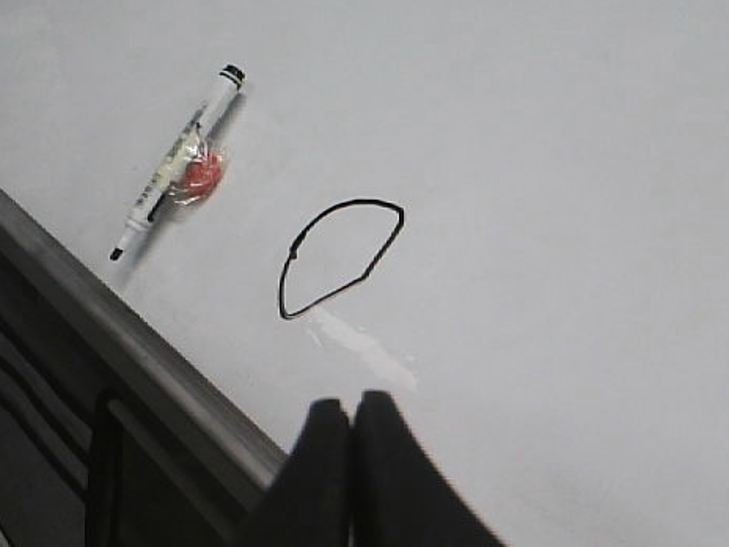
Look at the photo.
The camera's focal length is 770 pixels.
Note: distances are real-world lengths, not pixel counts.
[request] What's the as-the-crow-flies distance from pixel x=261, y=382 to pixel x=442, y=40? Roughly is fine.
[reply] 8 in
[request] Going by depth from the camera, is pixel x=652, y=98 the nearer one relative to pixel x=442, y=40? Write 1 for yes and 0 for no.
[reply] 1
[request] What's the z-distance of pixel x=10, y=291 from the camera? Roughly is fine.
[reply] 25 in
